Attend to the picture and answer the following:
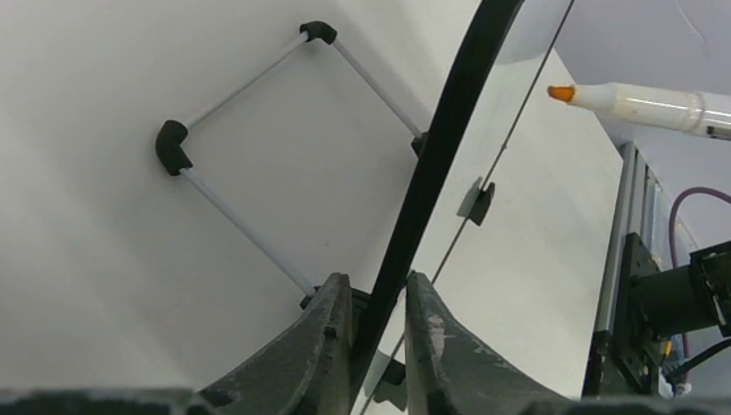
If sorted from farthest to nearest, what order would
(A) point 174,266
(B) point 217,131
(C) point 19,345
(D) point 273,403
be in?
1. (B) point 217,131
2. (A) point 174,266
3. (C) point 19,345
4. (D) point 273,403

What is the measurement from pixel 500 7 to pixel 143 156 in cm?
20.1

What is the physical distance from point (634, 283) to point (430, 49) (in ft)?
1.035

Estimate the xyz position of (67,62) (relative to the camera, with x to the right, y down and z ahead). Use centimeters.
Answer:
(-12.3, -6.0, 24.0)

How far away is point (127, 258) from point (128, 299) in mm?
17

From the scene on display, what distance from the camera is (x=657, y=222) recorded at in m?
0.725

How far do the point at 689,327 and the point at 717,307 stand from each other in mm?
39

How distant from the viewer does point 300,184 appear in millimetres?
308

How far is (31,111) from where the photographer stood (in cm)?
22.2

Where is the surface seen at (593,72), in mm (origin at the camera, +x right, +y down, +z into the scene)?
(307, -182, 755)

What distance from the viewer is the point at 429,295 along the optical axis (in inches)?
4.76

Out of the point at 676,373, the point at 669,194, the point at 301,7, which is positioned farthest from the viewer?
the point at 669,194

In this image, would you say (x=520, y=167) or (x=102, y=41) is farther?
(x=520, y=167)

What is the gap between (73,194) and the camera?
22.1 cm

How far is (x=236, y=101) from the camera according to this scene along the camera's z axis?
29.9 centimetres

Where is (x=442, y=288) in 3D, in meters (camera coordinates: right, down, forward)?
(0.050, 0.052, 0.362)

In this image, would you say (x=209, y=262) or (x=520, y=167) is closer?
(x=209, y=262)

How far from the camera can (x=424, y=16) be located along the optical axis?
0.480 metres

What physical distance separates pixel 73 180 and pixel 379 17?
0.272m

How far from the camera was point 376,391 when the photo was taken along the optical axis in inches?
10.96

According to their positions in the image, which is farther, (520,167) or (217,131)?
(520,167)

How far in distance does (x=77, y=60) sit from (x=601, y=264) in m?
0.486

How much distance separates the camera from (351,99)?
367mm
